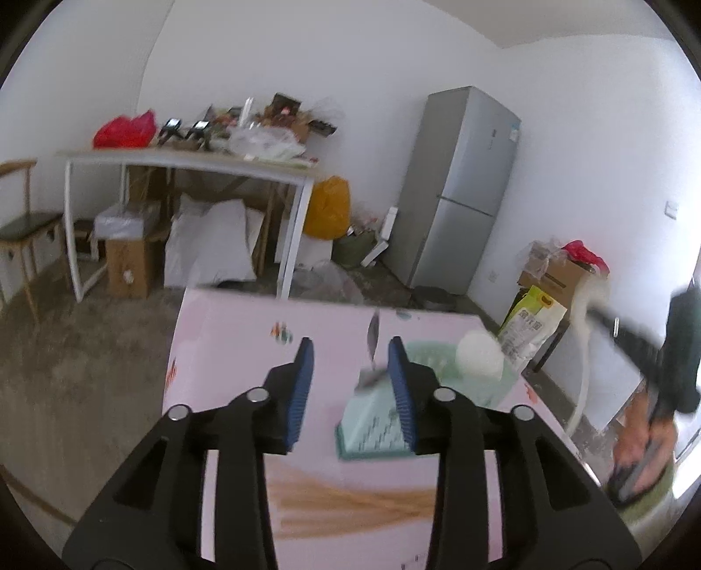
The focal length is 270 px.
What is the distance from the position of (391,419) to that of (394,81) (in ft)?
7.709

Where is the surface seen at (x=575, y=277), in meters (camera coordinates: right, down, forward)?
(1.154, -0.017, 1.052)

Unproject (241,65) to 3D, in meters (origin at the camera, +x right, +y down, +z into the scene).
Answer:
(-0.828, -1.601, 1.404)

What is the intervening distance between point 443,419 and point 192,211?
1.454 meters

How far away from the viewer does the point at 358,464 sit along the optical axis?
0.253 m

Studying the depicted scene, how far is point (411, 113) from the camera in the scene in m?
1.918

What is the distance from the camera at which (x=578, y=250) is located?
105.9cm

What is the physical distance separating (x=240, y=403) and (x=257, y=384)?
28.7cm

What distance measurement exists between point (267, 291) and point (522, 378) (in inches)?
49.86

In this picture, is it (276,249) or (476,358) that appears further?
(276,249)

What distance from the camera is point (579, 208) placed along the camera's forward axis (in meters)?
1.245

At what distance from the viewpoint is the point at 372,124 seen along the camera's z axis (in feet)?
6.220

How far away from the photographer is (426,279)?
199.5cm

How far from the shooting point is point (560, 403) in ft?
3.725

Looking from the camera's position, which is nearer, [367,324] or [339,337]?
[339,337]

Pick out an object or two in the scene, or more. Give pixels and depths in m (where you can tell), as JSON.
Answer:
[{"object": "floor", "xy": [79, 373]}, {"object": "mint-green plastic basket", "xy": [373, 431], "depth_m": 0.240}, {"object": "fridge", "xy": [460, 188], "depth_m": 1.719}, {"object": "smooth pink tabletop", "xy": [246, 333], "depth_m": 0.410}, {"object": "thin metal spoon", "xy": [373, 337]}]

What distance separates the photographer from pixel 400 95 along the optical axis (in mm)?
1828
